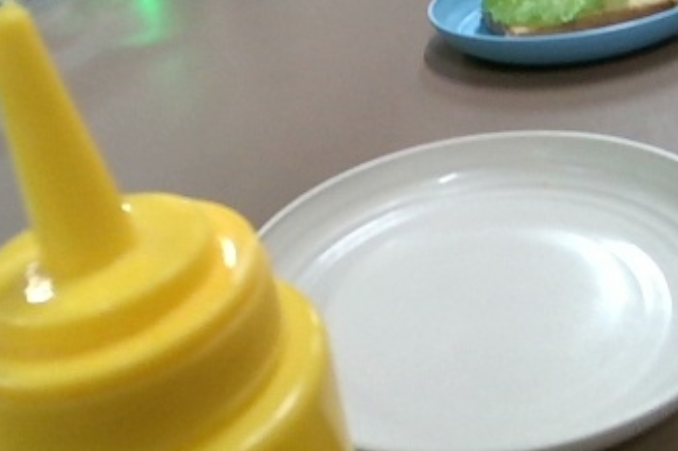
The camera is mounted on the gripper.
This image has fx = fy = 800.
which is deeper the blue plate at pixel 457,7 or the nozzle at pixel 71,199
blue plate
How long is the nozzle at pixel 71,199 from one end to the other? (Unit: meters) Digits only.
0.027
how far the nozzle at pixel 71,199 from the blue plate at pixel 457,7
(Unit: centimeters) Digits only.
53.7
